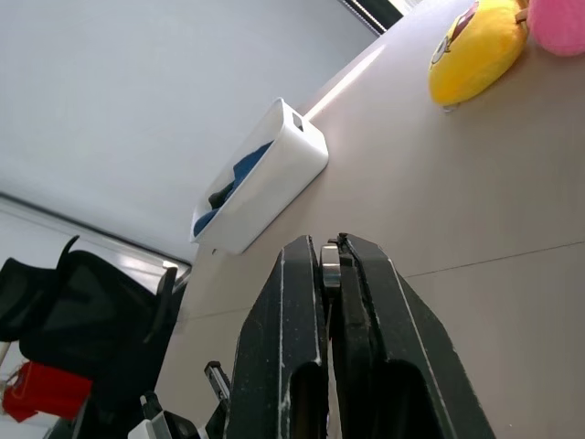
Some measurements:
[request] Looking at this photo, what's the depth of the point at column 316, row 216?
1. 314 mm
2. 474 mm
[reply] 2.
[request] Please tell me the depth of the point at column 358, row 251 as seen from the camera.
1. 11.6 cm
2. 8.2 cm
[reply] 2.
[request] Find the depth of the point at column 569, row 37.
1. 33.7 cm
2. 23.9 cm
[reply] 2.
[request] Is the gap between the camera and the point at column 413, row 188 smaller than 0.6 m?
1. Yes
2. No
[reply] 1.
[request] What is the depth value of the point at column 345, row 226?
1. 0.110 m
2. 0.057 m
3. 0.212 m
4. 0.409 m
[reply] 4.
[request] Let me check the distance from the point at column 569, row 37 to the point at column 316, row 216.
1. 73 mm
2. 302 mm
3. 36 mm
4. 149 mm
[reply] 2.
